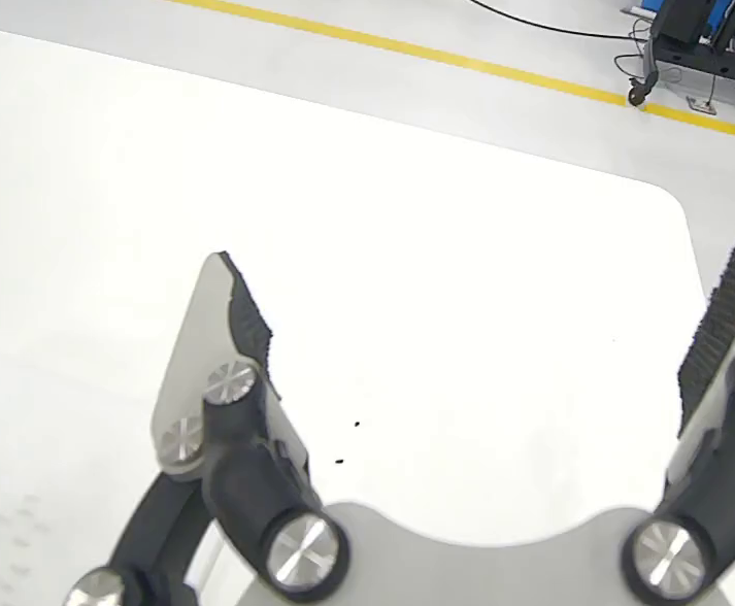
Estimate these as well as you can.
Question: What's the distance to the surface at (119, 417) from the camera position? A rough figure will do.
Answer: 31 centimetres

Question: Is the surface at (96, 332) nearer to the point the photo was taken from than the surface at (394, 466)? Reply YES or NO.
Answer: NO

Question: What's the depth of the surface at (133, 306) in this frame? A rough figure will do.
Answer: 36 centimetres

